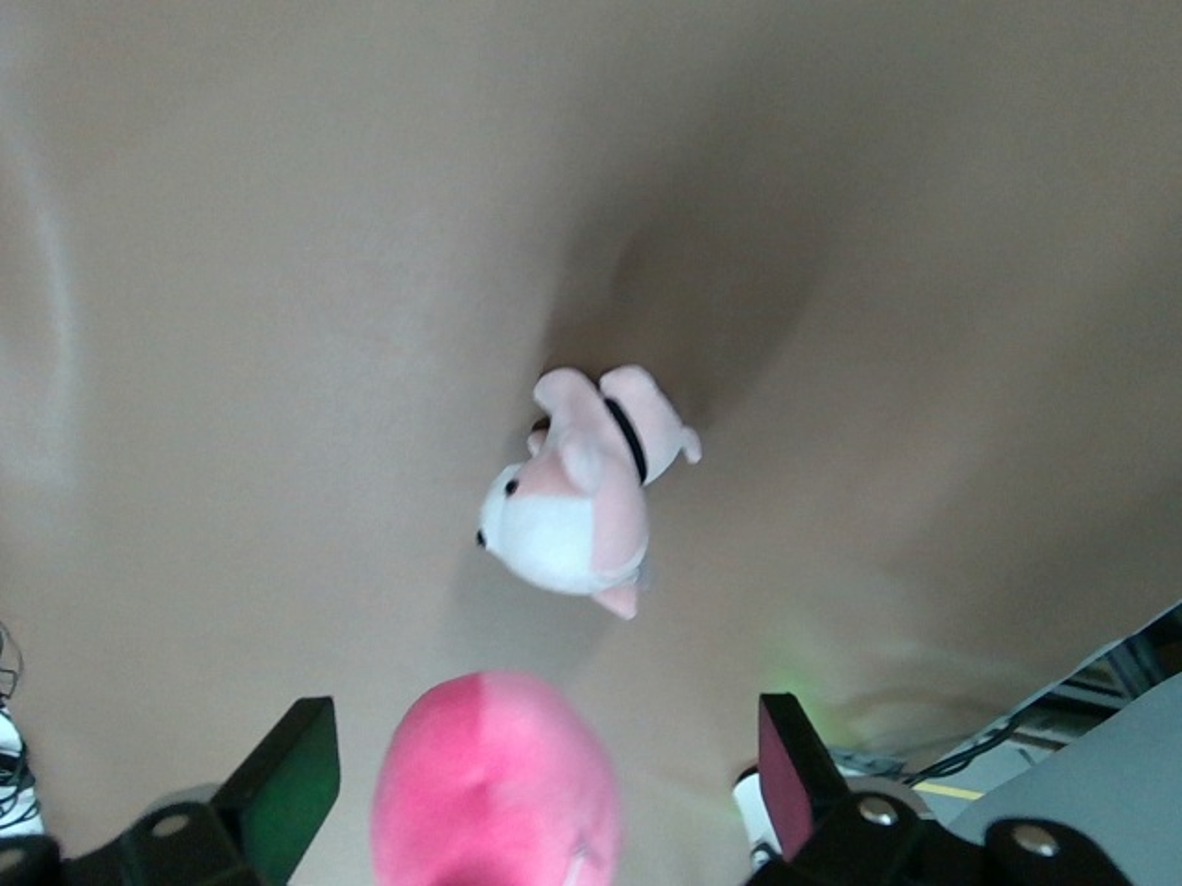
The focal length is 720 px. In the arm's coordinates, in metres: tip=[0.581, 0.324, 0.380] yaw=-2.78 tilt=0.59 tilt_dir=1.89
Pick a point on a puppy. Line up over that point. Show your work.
Puppy: pixel (580, 497)
Going straight down, the gripper lands at: (586, 150)
Offset right in the image ≈ -0.004 m
Offset up in the image ≈ -0.168 m
Image right, in the arm's axes = (cos(yaw), sin(yaw)) = (cos(-2.78), sin(-2.78)) = (-0.935, -0.354)
Image up, in the arm's axes = (-sin(yaw), cos(yaw)) = (0.354, -0.935)
Move = offset right · image right + offset up · image up = -0.004 · (-0.935, -0.354) + (-0.168) · (0.354, -0.935) = (-0.056, 0.158) m
New position = tip + move = (0.581, 0.324) + (-0.056, 0.158) = (0.525, 0.482) m
Distance to move = √((-0.056)² + 0.158²) = 0.168 m
Already lined up (within 0.02 m)? 0.168 ≥ 0.02, so no
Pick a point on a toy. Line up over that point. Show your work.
Toy: pixel (494, 785)
Going straight down, the gripper lands at: (586, 150)
Offset right in the image ≈ -0.027 m
Offset up in the image ≈ -0.109 m
Image right, in the arm's axes = (cos(yaw), sin(yaw)) = (cos(-2.78), sin(-2.78)) = (-0.935, -0.354)
Image up, in the arm's axes = (-sin(yaw), cos(yaw)) = (0.354, -0.935)
Move = offset right · image right + offset up · image up = -0.027 · (-0.935, -0.354) + (-0.109) · (0.354, -0.935) = (-0.013, 0.111) m
New position = tip + move = (0.581, 0.324) + (-0.013, 0.111) = (0.568, 0.435) m
Distance to move = √((-0.013)² + 0.111²) = 0.112 m
Already lined up (within 0.02 m)? 0.112 ≥ 0.02, so no
